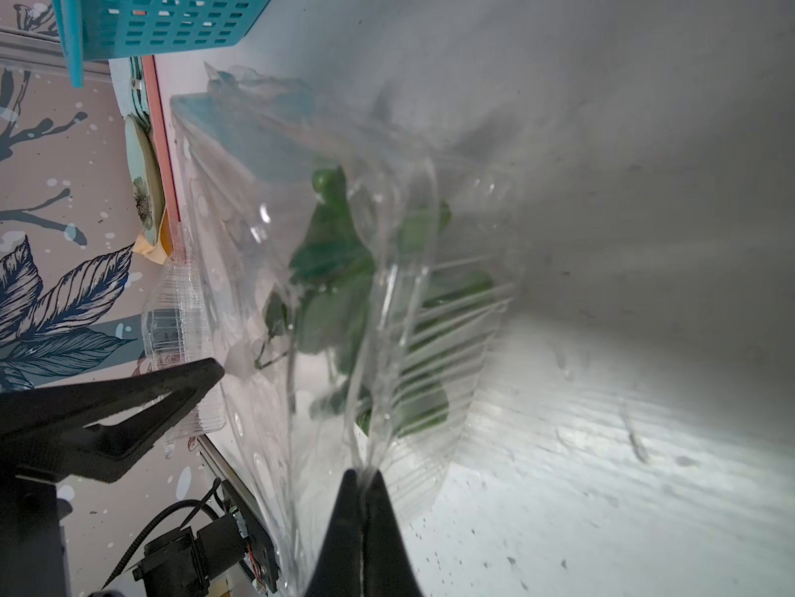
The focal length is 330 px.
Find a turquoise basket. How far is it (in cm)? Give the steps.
Pixel: (104, 28)
Edges: (62, 43), (234, 43)
Apparent span = 234 - 62 = 172 px
True span ≈ 10.0 cm
Distance = focal length · true span / apparent span = 330 · 10.0 / 172 = 19.2 cm
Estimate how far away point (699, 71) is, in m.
0.077
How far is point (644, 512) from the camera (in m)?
0.104
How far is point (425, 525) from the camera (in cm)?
18.7
